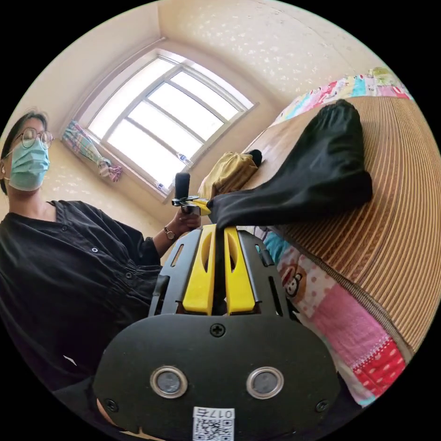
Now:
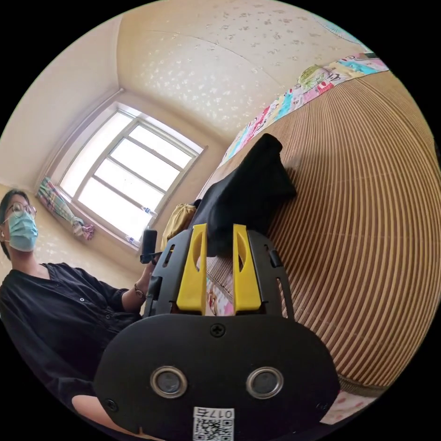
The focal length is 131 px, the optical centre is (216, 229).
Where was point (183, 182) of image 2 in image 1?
[227, 135]
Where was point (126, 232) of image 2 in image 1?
[155, 178]
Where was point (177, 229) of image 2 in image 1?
[227, 177]
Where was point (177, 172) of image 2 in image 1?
[221, 123]
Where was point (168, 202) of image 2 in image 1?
[206, 153]
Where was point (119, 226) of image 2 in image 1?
[149, 171]
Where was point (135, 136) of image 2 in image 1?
[177, 81]
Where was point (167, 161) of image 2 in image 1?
[211, 110]
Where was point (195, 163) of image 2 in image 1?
[242, 117]
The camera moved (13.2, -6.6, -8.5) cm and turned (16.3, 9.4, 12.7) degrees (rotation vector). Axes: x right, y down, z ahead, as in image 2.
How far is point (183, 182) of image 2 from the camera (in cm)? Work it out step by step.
Same point in image 1: (227, 135)
Lens distortion: too large to triangulate
Estimated depth ≈ 181.5 cm
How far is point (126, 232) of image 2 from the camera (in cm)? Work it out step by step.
Same point in image 1: (155, 178)
Lens distortion: too large to triangulate
Estimated depth ≈ 170.0 cm
